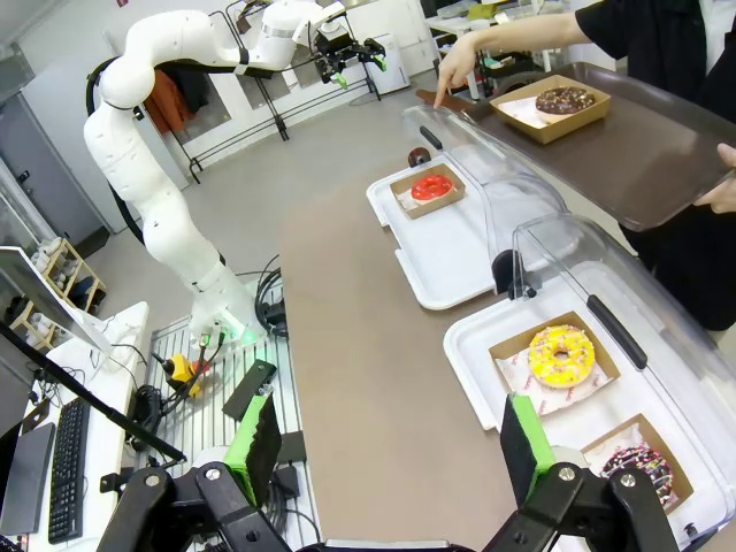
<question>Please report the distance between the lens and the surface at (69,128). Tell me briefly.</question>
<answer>Somewhere near 124.7 inches.</answer>
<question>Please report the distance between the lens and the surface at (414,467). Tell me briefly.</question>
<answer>Somewhere near 20.3 inches.</answer>
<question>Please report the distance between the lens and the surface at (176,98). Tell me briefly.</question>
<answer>Somewhere near 136.3 inches.</answer>
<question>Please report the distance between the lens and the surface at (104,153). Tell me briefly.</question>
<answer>Somewhere near 25.8 inches.</answer>
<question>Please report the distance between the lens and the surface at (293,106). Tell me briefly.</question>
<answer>Somewhere near 157.0 inches.</answer>
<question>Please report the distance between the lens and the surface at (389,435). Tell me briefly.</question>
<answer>Somewhere near 22.1 inches.</answer>
